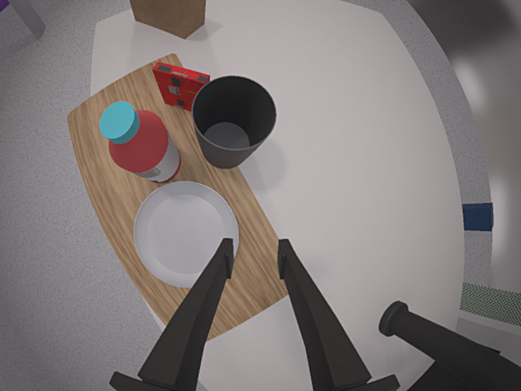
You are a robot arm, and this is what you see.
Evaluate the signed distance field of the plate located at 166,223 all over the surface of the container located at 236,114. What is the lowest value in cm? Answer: 3.0cm
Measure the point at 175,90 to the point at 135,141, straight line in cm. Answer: 12.3cm
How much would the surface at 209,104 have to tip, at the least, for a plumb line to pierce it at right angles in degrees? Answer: 88 deg
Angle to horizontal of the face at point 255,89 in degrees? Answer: 89 deg
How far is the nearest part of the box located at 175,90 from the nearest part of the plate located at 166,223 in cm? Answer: 9.9cm
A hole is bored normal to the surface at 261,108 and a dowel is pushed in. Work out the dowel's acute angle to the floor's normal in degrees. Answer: 88 deg
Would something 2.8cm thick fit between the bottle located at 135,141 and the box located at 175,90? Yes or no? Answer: yes
